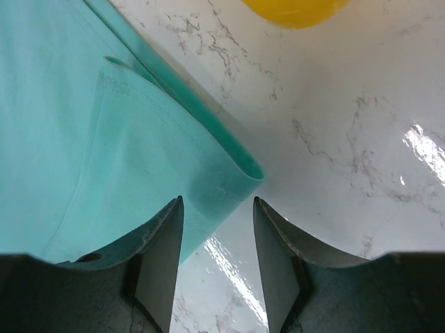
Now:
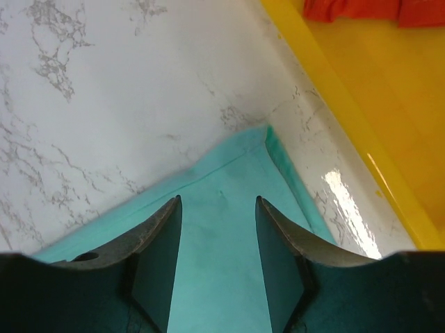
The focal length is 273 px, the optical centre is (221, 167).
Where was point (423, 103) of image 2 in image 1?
out of view
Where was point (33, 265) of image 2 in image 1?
on the gripper
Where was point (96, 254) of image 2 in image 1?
on the gripper
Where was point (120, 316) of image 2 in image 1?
on the gripper
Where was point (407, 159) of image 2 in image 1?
out of view
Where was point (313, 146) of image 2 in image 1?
out of view
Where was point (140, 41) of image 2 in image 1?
out of view
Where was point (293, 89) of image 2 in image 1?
out of view
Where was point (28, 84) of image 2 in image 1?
out of view
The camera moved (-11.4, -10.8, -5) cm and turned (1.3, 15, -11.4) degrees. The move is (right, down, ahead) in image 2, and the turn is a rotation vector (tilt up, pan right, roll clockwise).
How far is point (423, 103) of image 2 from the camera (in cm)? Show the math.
Match in image 1: out of view, so can't triangulate
Depth ≈ 17.5 cm
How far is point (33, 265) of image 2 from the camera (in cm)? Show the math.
Match in image 1: it moves with the camera, so can't triangulate
Depth ≈ 3.8 cm
